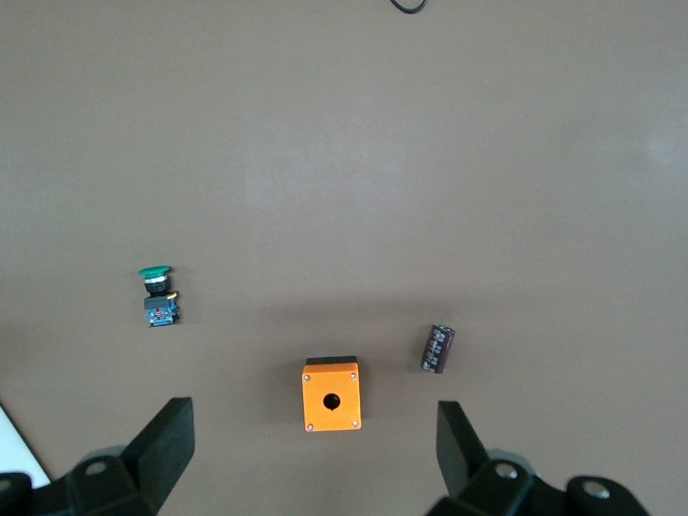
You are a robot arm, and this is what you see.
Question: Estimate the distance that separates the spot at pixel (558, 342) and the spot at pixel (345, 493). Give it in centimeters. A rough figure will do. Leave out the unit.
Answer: 38

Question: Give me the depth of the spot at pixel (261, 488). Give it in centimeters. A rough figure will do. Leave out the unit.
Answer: 61

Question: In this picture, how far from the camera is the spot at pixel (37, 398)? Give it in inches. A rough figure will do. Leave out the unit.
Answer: 23

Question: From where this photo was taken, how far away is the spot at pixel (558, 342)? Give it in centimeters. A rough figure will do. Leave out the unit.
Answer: 59

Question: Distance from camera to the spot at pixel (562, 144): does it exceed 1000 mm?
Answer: no

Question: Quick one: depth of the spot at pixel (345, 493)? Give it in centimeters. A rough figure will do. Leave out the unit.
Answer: 61

